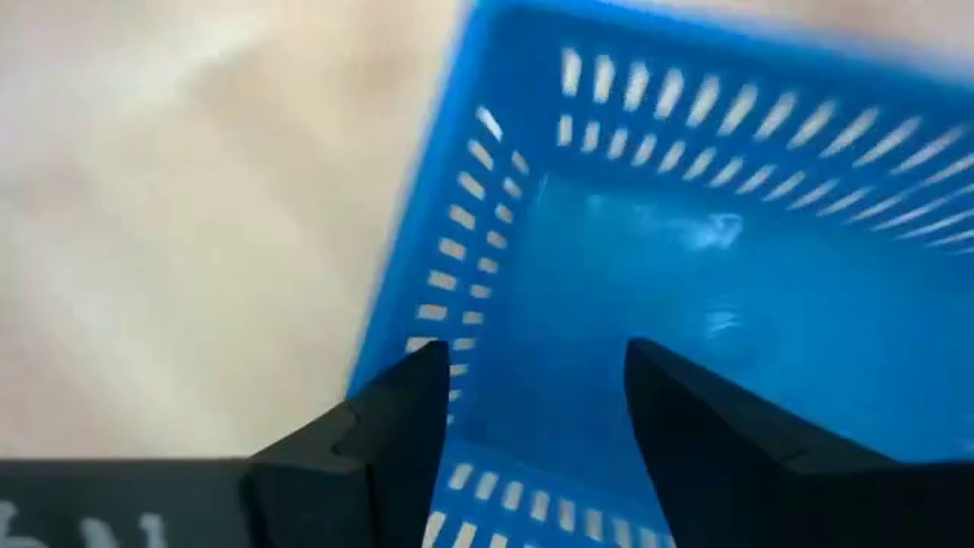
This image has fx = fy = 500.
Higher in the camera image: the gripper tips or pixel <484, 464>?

the gripper tips

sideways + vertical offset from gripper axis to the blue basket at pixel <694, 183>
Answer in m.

0.048 m to the right, then 0.030 m up

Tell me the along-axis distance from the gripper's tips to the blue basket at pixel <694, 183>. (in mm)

47 mm

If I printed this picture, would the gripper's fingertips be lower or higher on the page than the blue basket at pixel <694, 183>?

lower

